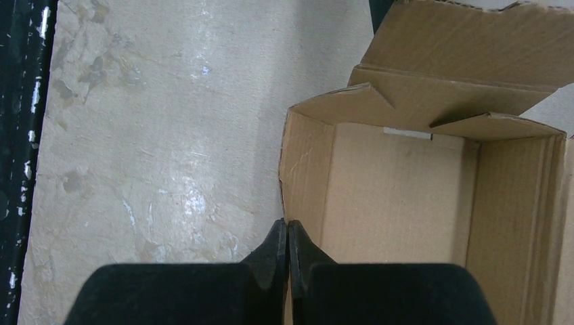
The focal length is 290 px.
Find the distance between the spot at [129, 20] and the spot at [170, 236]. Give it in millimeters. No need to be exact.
136
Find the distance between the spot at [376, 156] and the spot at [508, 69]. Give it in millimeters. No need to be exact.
86
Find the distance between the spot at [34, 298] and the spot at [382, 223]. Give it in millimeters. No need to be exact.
222
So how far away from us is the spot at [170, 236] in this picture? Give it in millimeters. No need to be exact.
181
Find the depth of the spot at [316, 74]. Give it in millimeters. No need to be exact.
179
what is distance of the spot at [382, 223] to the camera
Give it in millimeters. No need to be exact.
181
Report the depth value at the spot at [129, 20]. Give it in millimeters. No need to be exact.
180
